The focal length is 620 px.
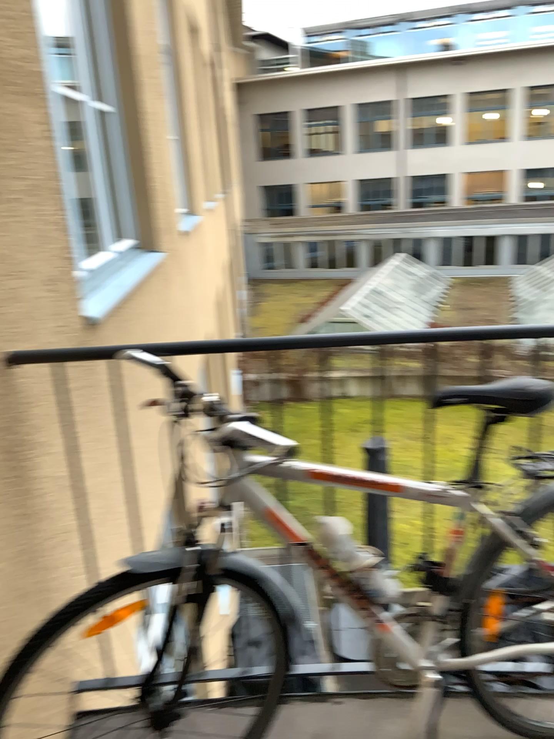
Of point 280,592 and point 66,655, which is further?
point 66,655

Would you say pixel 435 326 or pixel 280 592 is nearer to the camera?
pixel 280 592

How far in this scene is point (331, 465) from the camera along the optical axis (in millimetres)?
1271

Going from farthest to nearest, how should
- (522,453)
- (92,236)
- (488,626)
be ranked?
1. (92,236)
2. (488,626)
3. (522,453)

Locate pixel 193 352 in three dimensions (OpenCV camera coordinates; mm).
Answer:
(-192, -21, 1431)

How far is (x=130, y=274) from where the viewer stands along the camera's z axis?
3.05 metres

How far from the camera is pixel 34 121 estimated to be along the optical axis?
1787mm

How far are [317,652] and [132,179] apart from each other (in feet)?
9.65

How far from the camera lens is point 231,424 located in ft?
3.44

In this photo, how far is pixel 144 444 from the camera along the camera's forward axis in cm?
305

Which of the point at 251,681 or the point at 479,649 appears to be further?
the point at 251,681

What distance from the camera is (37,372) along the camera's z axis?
1.71 meters

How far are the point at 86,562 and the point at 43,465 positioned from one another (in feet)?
1.21

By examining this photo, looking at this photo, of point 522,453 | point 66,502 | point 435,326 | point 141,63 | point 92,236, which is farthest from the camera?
point 92,236

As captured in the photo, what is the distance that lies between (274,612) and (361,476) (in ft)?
1.44

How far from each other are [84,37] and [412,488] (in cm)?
335

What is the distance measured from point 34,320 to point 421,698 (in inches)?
57.7

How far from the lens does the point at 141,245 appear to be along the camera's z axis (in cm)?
381

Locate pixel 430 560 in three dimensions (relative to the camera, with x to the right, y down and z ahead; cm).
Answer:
(35, 45, 139)

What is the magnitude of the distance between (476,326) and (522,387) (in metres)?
0.24

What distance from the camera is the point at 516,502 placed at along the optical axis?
1403mm

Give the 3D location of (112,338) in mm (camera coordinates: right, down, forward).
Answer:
(-780, -113, 2938)

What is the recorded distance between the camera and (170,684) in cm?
146
